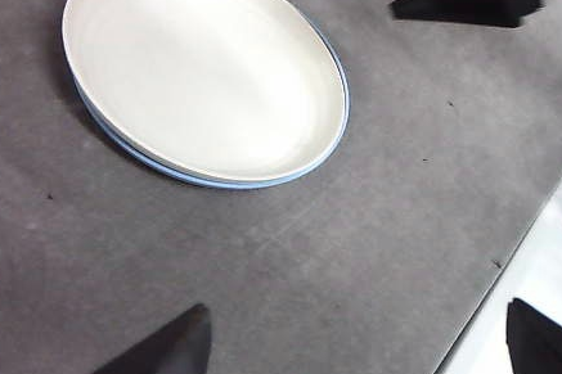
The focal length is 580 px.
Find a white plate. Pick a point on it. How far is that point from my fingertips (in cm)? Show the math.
Where the fingertips would meet: at (365, 318), depth ≈ 12.3 cm
White plate: at (206, 75), depth ≈ 44.5 cm
Ahead = object depth - fingertip depth = 44.5 - 12.3 = 32.2 cm
Right of the fingertips ≈ -11.8 cm
Down from the fingertips ≈ -10.8 cm
Straight-line distance = √(ahead² + right² + down²) = √(32.2² + (-11.8)² + (-10.8)²) = 36.0 cm
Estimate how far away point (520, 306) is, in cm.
11.5
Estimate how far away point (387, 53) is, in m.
0.555
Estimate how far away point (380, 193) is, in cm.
46.7
